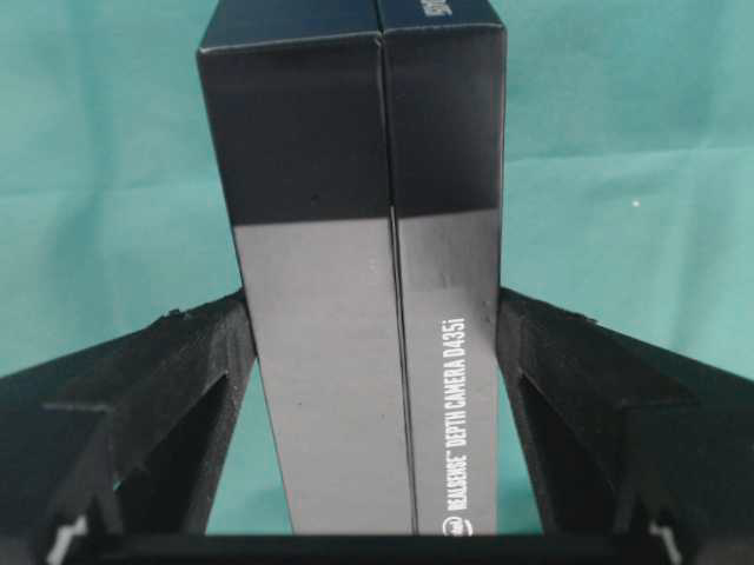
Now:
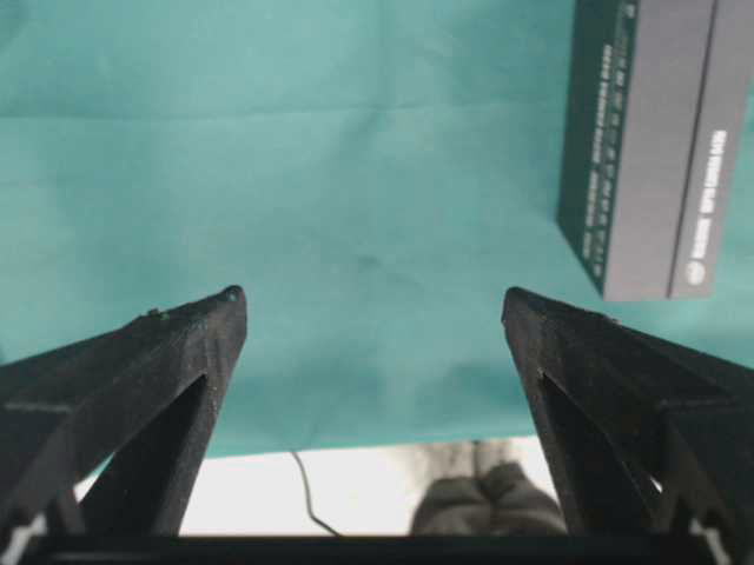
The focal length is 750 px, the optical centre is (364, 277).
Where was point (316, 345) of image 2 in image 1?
hidden
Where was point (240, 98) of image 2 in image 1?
out of view
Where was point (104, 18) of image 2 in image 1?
out of view
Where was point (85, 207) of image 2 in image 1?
out of view
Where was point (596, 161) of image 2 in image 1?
hidden
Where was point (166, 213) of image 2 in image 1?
out of view
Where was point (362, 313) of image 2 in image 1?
hidden
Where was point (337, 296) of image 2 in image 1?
hidden
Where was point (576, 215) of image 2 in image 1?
hidden
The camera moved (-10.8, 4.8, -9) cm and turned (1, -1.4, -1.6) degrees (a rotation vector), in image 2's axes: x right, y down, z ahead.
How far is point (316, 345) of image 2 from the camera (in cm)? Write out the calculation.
Match in image 1: hidden, so can't triangulate
Estimated depth ≈ 45.6 cm
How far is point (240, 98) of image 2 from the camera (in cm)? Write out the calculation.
Match in image 1: out of view, so can't triangulate
Estimated depth ≈ 38.6 cm
